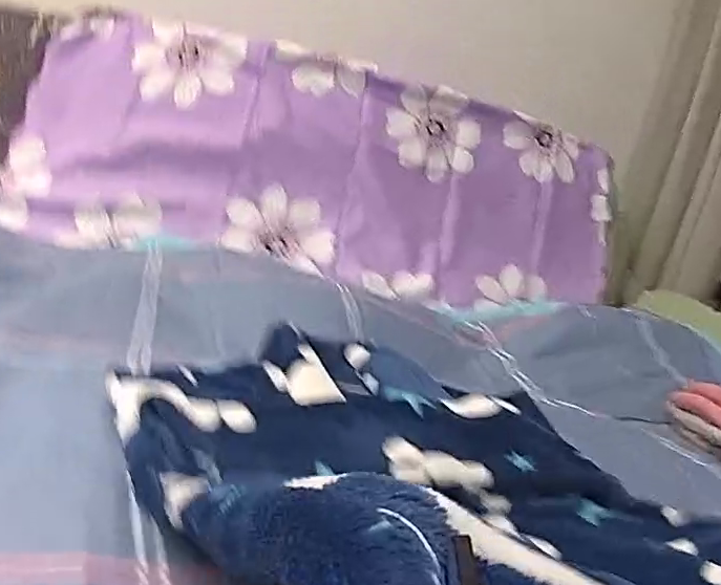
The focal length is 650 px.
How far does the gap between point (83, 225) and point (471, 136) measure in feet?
2.97

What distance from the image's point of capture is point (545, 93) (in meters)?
1.70

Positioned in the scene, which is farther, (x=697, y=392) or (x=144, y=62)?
(x=144, y=62)

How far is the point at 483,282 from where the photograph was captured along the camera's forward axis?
1.48 m

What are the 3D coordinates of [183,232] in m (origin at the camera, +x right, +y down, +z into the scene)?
(-0.344, -0.124, 1.226)

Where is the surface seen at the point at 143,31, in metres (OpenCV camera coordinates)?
(-0.477, -0.582, 1.283)

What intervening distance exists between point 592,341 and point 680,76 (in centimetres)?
114.8

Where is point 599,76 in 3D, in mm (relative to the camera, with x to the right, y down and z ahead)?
(685, -664, 1752)

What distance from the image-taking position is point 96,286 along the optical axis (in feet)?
2.76

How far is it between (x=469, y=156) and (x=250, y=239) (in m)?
0.57

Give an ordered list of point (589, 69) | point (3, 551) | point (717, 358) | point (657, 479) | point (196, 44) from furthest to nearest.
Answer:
point (589, 69)
point (196, 44)
point (717, 358)
point (657, 479)
point (3, 551)

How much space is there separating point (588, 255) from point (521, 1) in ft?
2.37

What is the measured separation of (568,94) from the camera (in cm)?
172.8

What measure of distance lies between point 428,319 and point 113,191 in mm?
653

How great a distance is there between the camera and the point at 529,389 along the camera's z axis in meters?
1.00

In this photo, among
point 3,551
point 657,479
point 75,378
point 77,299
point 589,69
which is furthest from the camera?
point 589,69

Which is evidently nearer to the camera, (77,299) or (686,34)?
(77,299)

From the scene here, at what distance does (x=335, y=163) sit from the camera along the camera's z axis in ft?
4.54

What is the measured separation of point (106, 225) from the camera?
1156 mm

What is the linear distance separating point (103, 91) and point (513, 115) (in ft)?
3.21

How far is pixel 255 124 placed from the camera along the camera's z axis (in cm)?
132.4

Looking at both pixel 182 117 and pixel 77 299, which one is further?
pixel 182 117

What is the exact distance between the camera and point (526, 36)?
1.64 metres
